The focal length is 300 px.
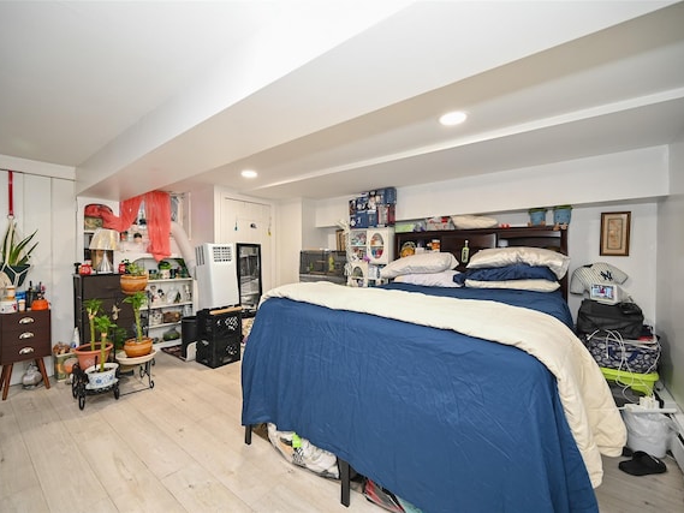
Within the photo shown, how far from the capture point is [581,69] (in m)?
1.50

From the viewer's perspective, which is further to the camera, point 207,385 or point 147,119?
point 207,385

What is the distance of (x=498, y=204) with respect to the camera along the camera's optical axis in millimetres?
3145

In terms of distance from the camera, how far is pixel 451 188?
11.3 ft

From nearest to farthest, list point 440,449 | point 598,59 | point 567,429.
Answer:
point 567,429, point 440,449, point 598,59

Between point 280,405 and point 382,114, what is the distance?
194cm

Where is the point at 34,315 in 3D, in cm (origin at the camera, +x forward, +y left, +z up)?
(271, 293, -56)

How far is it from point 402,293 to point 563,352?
2.78 feet

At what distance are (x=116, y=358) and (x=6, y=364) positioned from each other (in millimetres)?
841

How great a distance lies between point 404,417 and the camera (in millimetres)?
1293

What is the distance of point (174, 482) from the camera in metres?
1.65

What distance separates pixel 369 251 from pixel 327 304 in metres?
2.28

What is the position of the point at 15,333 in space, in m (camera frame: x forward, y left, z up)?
(2.60, 3.00, -0.70)

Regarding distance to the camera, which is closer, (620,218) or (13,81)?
(13,81)

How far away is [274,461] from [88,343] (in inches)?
102

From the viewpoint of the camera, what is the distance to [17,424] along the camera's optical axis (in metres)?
2.16

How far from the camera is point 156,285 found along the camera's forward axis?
3.97 meters

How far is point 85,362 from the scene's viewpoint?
8.60 ft

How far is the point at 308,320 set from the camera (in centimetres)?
173

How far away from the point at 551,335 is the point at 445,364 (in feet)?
1.32

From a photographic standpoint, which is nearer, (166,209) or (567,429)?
(567,429)

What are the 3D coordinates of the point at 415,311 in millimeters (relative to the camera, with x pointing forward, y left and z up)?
(1423, -339, -260)

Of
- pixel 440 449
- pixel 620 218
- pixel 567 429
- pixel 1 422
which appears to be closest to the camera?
pixel 567 429
